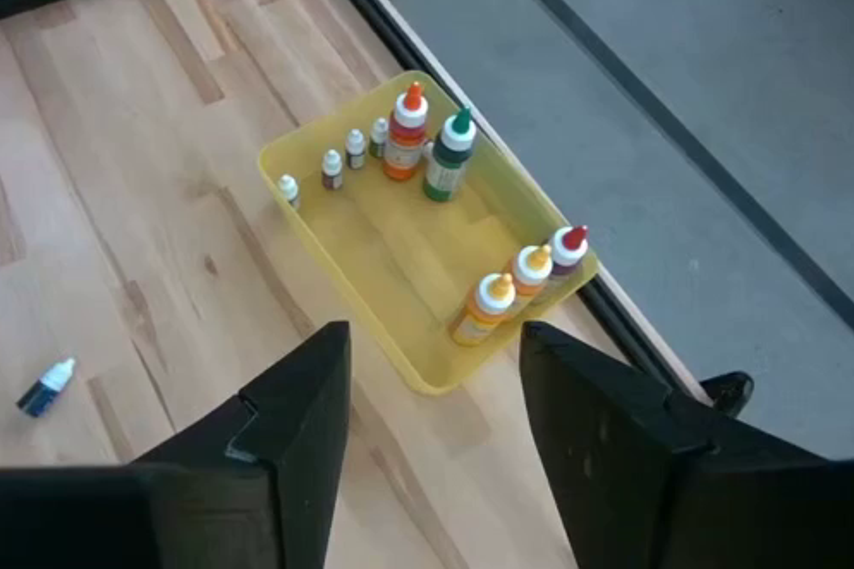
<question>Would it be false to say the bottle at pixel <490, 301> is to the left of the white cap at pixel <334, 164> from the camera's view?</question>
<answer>yes</answer>
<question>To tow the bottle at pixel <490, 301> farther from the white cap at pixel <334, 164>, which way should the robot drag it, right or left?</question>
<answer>right</answer>
